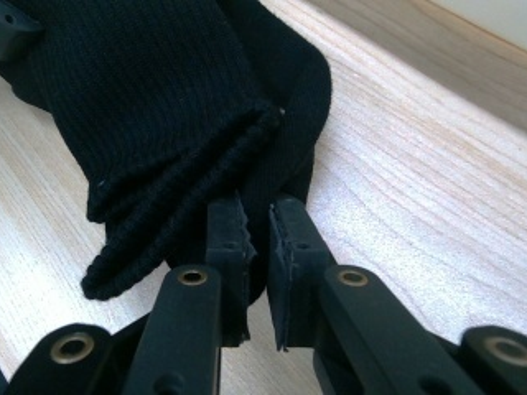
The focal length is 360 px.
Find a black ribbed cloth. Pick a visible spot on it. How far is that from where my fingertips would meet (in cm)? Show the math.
Where the fingertips would meet: at (250, 218), depth ≈ 11.2 cm
Black ribbed cloth: at (165, 78), depth ≈ 10.7 cm
Forward = object depth - fingertip depth = 10.7 - 11.2 = -0.5 cm
Right of the fingertips ≈ -2.6 cm
Down from the fingertips ≈ -4.2 cm
Total distance = √(forward² + right² + down²) = √((-0.5)² + (-2.6)² + (-4.2)²) = 5.0 cm
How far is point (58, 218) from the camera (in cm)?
15.0
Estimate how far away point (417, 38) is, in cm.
13.0
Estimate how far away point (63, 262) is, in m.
0.144
